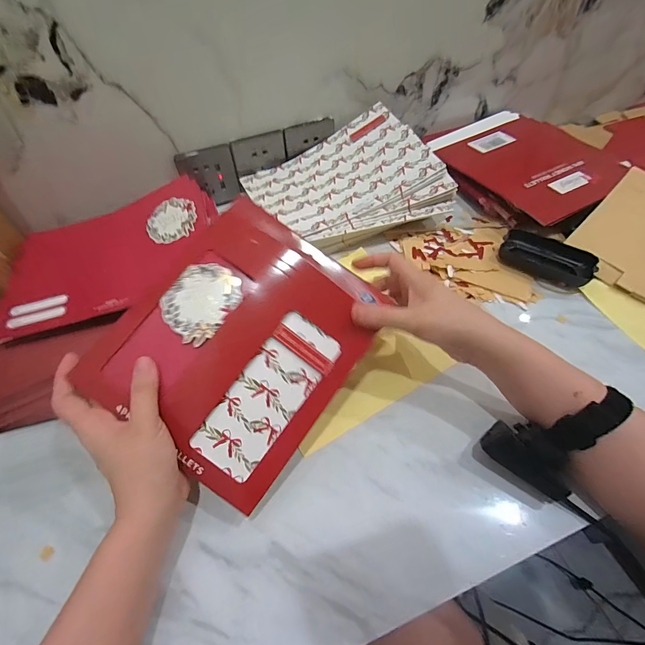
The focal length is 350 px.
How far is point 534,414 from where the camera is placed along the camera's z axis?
1.005 feet

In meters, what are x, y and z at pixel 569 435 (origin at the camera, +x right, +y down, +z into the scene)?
(0.202, 0.093, 0.293)

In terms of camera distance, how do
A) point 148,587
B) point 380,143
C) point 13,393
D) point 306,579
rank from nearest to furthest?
point 148,587
point 306,579
point 13,393
point 380,143

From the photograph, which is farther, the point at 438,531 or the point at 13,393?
the point at 13,393

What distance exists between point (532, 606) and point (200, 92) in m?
1.131

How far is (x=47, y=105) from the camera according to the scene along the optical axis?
0.430 meters

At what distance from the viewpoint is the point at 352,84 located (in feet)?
1.821

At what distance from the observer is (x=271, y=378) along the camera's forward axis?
310 mm

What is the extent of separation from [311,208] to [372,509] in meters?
0.392

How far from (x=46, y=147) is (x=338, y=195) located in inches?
15.40

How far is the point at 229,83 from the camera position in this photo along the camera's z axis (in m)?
0.494

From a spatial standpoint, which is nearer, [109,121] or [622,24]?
[109,121]

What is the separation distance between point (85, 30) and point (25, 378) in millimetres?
399

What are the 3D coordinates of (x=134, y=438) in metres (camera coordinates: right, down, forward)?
(-0.142, 0.088, 0.261)

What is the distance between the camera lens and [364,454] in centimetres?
34.3

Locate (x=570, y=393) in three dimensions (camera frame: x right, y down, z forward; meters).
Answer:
(0.198, 0.057, 0.287)

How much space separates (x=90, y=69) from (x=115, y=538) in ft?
1.659

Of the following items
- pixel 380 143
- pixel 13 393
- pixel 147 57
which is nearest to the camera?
pixel 13 393

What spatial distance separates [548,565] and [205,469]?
868 millimetres

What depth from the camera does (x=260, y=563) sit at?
11.42 inches

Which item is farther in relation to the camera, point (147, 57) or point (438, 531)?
point (147, 57)

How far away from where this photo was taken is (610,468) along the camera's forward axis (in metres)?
0.304

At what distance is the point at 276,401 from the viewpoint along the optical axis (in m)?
0.307
